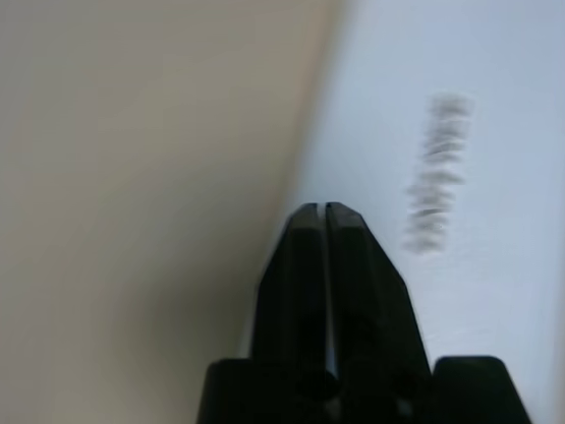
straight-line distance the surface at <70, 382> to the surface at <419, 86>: 164 millimeters
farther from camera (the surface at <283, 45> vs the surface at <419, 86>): the surface at <283, 45>
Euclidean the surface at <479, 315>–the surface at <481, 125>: 66 millimeters
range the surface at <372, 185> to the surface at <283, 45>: 85 millimeters
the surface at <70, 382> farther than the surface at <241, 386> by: 84 millimeters
